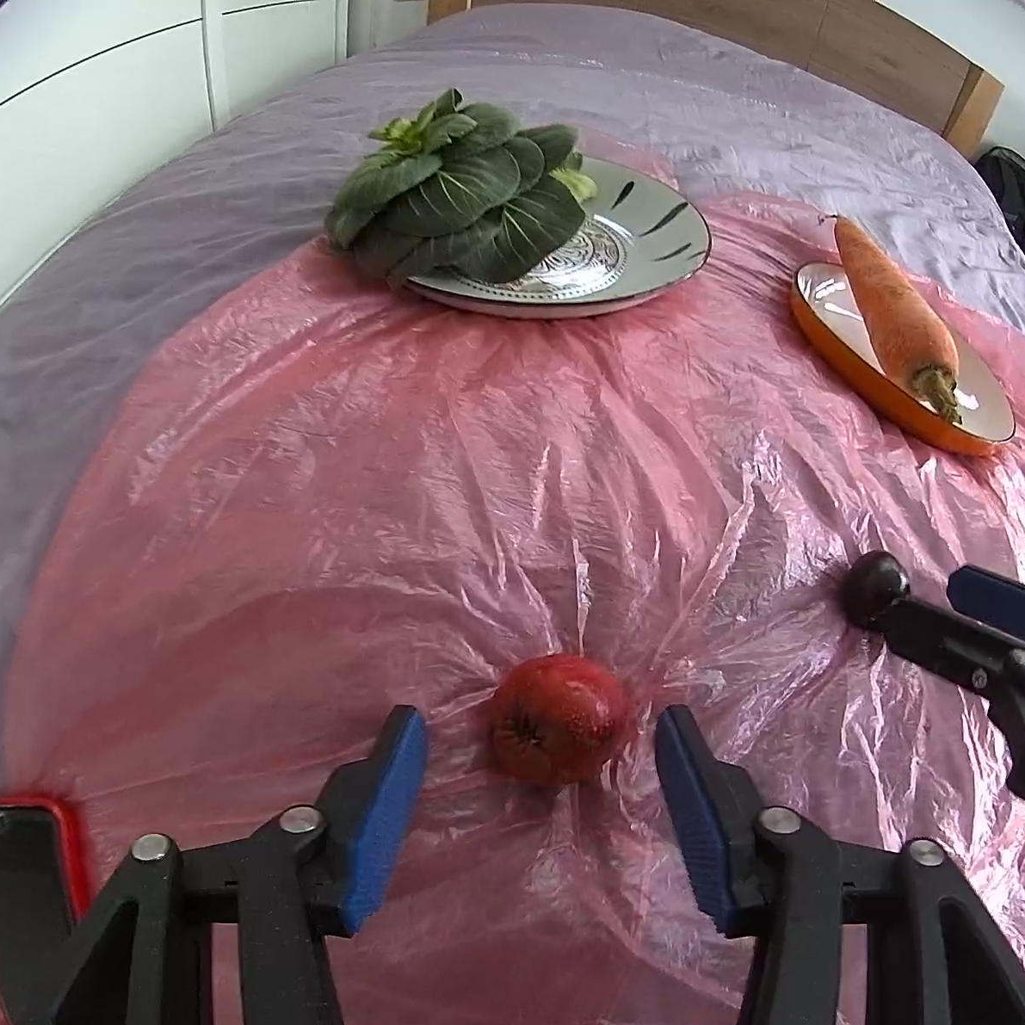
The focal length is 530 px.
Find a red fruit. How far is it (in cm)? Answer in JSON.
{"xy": [559, 713], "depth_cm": 11.6}
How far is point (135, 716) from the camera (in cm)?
11.2
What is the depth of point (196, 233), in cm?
21.9
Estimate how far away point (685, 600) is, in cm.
15.0
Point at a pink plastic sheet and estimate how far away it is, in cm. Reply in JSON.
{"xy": [349, 499], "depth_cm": 14.1}
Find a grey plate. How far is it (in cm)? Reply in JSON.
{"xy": [645, 238], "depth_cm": 26.0}
